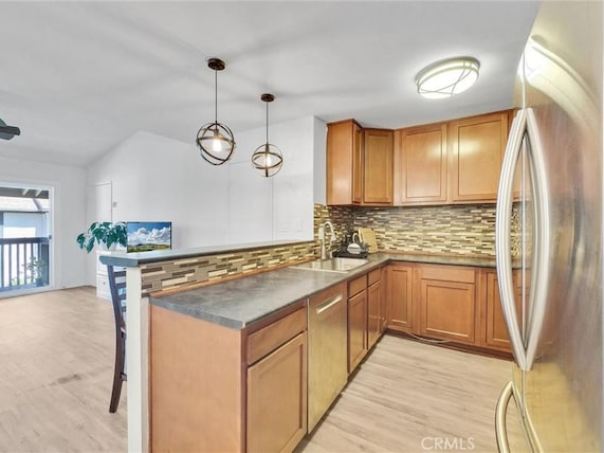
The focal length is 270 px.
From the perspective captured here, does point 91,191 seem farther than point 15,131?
Yes

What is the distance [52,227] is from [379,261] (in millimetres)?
6072

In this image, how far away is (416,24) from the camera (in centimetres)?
159

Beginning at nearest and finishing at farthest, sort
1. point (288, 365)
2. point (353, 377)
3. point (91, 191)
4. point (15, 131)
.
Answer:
point (288, 365)
point (353, 377)
point (15, 131)
point (91, 191)

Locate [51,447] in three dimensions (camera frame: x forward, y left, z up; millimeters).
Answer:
(1519, 1415, -1244)

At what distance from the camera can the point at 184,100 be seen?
2578 mm

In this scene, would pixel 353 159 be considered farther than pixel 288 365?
Yes

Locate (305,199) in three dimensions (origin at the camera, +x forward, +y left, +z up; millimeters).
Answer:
(2911, -32, 287)

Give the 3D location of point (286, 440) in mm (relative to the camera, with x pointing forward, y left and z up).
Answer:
(1351, 79, -1057)

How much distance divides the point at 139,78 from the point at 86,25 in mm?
591

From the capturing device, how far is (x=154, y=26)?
1.62 metres

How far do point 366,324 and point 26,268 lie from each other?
6.30 meters

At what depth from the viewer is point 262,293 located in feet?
4.78

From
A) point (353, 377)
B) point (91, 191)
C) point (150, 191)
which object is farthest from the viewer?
point (91, 191)

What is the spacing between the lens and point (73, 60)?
6.55 feet

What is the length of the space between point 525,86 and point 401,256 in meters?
2.46

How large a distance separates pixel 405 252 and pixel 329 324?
205cm

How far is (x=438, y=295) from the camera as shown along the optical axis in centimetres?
273

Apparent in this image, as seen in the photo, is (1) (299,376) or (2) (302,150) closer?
(1) (299,376)

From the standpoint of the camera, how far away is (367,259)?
2.84 metres

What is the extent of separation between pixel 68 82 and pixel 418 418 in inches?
146

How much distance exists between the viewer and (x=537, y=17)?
69cm

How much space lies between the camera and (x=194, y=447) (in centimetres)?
120
